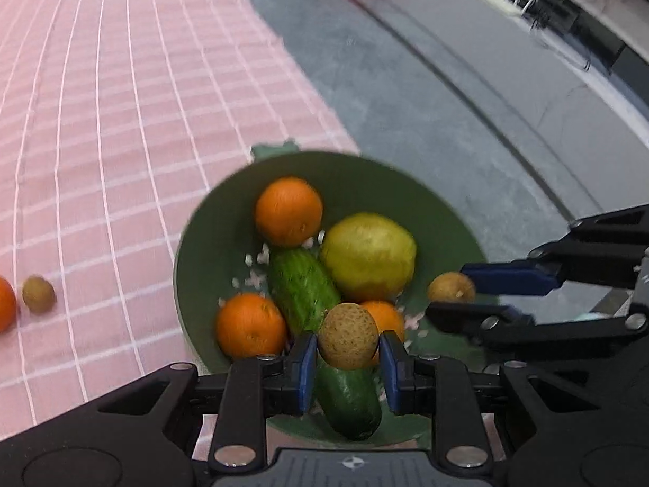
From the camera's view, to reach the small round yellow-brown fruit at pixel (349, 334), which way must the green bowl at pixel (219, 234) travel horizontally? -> right
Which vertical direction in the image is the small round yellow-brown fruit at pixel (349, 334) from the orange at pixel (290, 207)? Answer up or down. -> down
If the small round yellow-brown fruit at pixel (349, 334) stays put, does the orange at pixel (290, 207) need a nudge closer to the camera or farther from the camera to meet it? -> closer
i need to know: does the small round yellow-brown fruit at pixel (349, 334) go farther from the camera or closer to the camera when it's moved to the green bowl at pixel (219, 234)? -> farther
